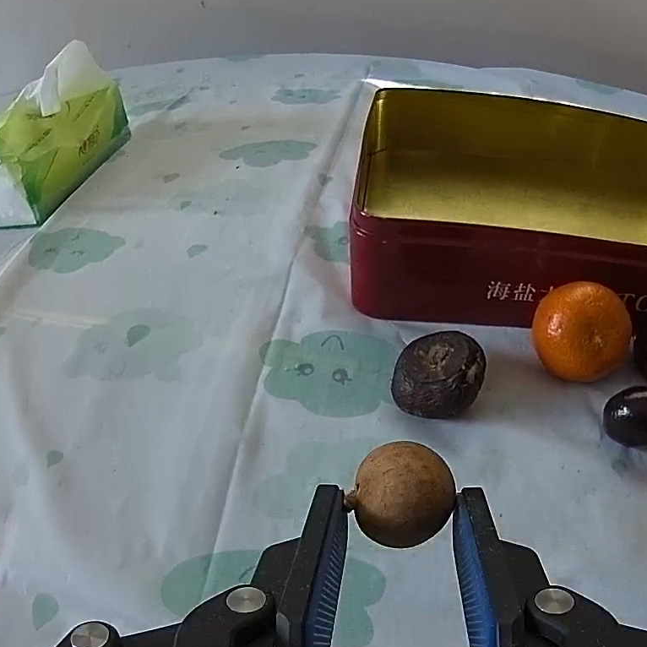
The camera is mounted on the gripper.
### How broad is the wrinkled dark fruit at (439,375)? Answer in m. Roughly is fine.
0.03m or so.

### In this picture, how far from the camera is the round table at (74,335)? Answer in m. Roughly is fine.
0.22m.

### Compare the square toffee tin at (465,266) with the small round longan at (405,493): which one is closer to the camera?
The small round longan.

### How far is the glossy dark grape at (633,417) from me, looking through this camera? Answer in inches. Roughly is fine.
It's about 7in away.

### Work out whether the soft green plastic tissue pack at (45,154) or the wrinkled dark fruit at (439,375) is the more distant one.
The farther one is the soft green plastic tissue pack.

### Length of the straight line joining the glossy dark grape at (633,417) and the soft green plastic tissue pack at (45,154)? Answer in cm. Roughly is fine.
The distance is about 37cm.

